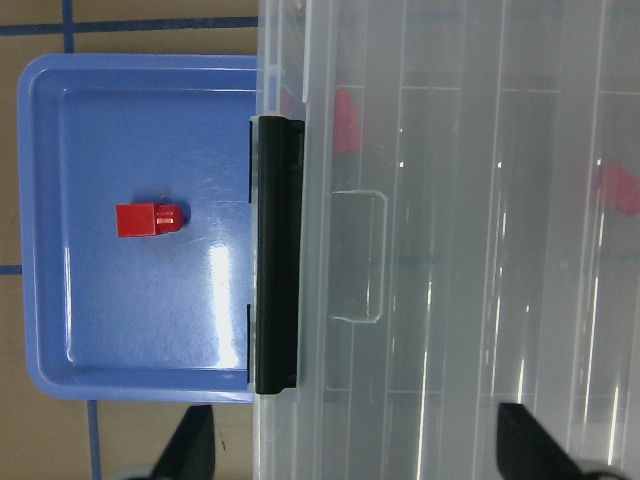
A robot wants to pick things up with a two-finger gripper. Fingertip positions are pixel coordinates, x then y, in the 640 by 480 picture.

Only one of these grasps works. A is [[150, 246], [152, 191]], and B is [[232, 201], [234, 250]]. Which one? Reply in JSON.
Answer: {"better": "A", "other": "misses"}

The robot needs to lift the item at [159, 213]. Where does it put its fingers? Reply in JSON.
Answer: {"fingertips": [[154, 193], [155, 245]]}

